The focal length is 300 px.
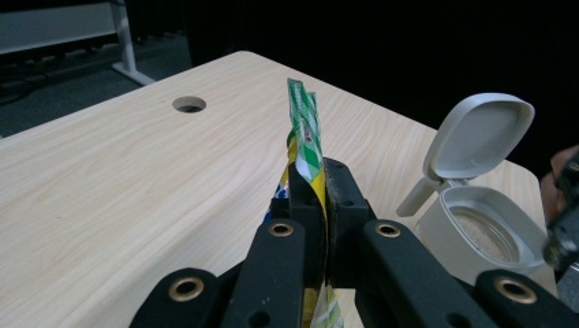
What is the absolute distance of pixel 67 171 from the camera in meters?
0.319

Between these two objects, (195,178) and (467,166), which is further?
(195,178)

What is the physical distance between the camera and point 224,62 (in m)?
0.588

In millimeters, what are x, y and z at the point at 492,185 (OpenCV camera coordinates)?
(303, 31, 440)

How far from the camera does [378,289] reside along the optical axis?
0.065 metres

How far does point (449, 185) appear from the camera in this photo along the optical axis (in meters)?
0.254

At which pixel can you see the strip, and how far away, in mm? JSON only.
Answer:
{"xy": [305, 130], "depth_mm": 112}

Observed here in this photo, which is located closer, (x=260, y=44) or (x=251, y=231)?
(x=251, y=231)

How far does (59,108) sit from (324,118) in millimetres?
1538

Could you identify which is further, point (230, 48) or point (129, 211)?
point (230, 48)

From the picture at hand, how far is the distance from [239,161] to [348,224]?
0.309 metres

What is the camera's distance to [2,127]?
1298 mm

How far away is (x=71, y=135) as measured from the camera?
0.361 meters

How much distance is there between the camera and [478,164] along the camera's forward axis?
0.260 metres

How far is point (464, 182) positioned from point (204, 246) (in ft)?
0.802

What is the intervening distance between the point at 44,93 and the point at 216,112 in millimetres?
1593

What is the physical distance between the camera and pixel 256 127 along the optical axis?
439 millimetres

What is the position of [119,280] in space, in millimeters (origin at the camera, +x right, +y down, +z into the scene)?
(-141, 97, 244)
